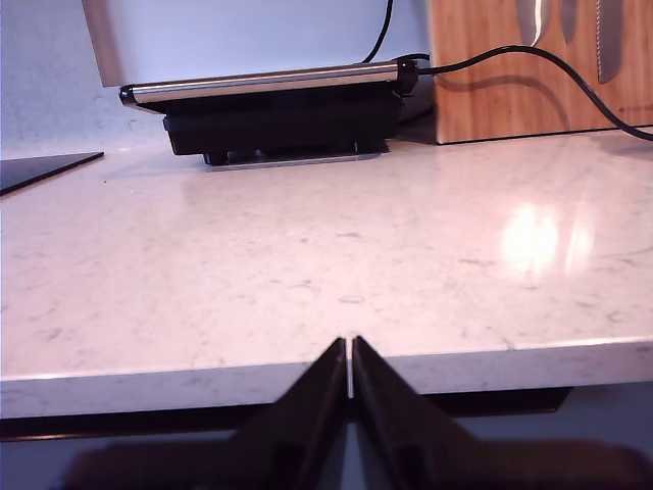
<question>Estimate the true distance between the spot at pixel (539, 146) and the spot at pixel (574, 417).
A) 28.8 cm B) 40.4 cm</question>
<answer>B</answer>
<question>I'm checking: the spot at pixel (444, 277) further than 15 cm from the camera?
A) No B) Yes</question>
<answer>B</answer>
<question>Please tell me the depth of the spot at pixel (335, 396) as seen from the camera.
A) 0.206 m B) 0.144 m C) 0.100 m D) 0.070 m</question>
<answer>C</answer>
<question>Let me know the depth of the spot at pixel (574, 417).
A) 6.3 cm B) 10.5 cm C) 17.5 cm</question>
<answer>C</answer>
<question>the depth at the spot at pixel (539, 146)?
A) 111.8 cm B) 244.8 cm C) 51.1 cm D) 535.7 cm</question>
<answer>C</answer>
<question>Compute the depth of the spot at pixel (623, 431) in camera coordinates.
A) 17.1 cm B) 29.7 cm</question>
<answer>A</answer>
